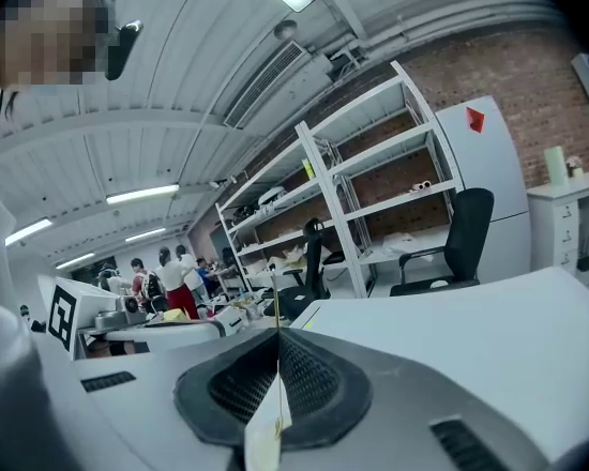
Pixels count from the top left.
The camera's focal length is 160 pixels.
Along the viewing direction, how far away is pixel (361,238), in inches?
about 76.7 inches
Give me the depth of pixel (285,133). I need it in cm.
about 231.4 centimetres
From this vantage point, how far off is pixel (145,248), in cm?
about 442.8 centimetres
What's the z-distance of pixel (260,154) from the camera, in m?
about 2.695 metres
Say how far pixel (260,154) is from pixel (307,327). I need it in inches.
about 114.3 inches
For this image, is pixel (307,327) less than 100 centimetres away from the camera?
yes
